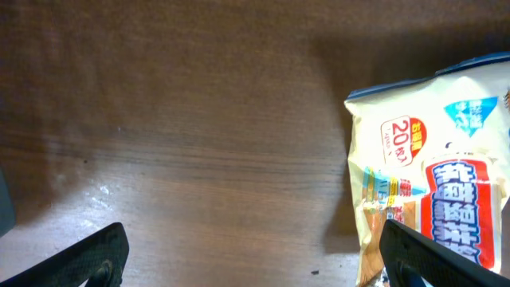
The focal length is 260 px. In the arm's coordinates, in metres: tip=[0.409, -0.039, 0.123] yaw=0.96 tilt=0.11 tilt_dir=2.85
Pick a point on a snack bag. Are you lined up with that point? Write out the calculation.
Snack bag: pixel (429, 152)
Where the gripper would land: (260, 130)
Error right in the picture ≈ 0.125 m
Error up in the picture ≈ -0.006 m
Picture right, in the arm's axes = (cos(yaw), sin(yaw)) = (cos(0.96), sin(0.96)) = (0.574, 0.819)
Picture up, in the arm's axes = (-sin(yaw), cos(yaw)) = (-0.819, 0.574)
Move = error right * picture right + error up * picture up = 0.125 * (0.574, 0.819) + (-0.006) * (-0.819, 0.574) = (0.077, 0.099) m
Target = tip + move = (0.409, -0.039) + (0.077, 0.099) = (0.486, 0.060) m
Length of the move = sqrt(0.077^2 + 0.099^2) = 0.125 m
Lined up (within 0.02 m)? 0.125 >= 0.02, so no
